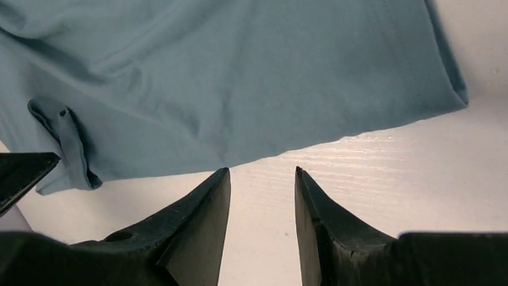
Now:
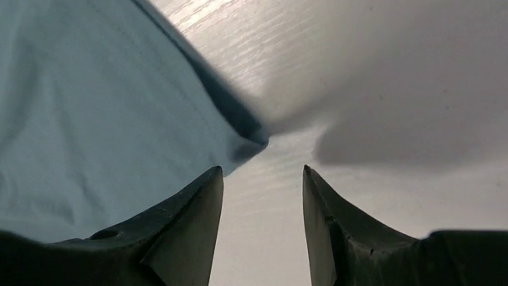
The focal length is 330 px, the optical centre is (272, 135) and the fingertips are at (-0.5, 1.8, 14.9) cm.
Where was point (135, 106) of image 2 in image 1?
[333, 37]
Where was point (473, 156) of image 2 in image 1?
out of view
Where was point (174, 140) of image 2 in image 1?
[358, 79]
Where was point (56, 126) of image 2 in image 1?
[231, 38]
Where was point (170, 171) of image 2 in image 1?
[334, 109]
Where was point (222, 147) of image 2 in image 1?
[410, 98]
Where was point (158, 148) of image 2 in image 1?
[334, 83]
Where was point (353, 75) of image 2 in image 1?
out of view
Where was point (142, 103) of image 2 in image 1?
[342, 36]
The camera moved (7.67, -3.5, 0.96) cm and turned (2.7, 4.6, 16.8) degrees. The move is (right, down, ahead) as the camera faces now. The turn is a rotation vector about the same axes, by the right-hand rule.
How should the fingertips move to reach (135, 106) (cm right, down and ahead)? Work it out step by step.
Same point in image 1: (333, 37)
Lens distortion: small
Without the rotation = (333, 37) rotated by (-2.7, -4.6, -16.8) degrees = (278, 45)
Disparity in x = 278 − 135 = 143 px
Pixels from centre = 278 − 272 = 6 px
Depth = (focal length × move right − pixels from centre × move ahead) / disparity = (330 × 7.67 − 6 × 0.96) / 143 = (2531.1 − 5.76) / 143 = 2525.34 / 143 = 17.7 cm
Right of the camera = (x − centre x) × depth / focal length = (135 − 272) × 17.7 / 330 = -7.3 cm
Down from the camera = (y − centre y) × depth / focal length = (106 − 135) × 17.7 / 330 = -1.6 cm
From the fingertips = (right, down, depth) − fingertips = (-7.3, -1.6, 17.7) − (-0.5, 1.8, 14.9) = (-6.8, -3.4, 2.8) cm
Would the fingertips close on that exact spot? no
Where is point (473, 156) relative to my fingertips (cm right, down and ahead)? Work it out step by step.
Same point in image 1: out of view, so can't triangulate
Depth by eye ≈ 13.2 cm
Right of the camera = (x − centre x) × depth / focal length = (473 − 272) × 13.2 / 330 = 8.0 cm
Down from the camera = (y − centre y) × depth / focal length = (156 − 135) × 13.2 / 330 = 0.8 cm
From the fingertips = (right, down, depth) − fingertips = (8.0, 0.8, 13.2) − (-0.5, 1.8, 14.9) = (8.5, -1.0, -1.7) cm
Would the fingertips close on that exact spot? no
